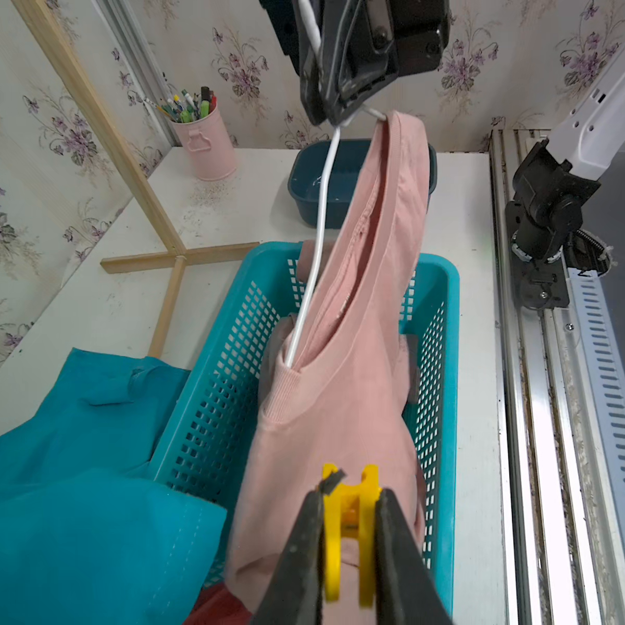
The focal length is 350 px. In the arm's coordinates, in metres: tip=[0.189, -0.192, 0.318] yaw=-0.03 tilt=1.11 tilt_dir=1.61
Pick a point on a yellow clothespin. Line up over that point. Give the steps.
Yellow clothespin: pixel (331, 540)
Where the gripper would land: (355, 510)
Gap right in the picture ≈ -0.006 m
Gap up in the picture ≈ -0.007 m
Picture right, in the arm's axes = (cos(yaw), sin(yaw)) = (cos(-0.03), sin(-0.03)) = (1.000, -0.030)
Picture up, in the arm's axes = (-sin(yaw), cos(yaw)) = (0.030, 1.000)
Move = gap right · picture right + gap up · picture up = -0.006 · (1.000, -0.030) + (-0.007) · (0.030, 1.000) = (-0.006, -0.007) m
Goal = tip + move = (0.189, -0.192) + (-0.006, -0.007) = (0.183, -0.199) m
Distance to move = √((-0.006)² + (-0.007)²) = 0.009 m
Lined up to begin with (within 0.02 m)? 0.009 < 0.02, so yes
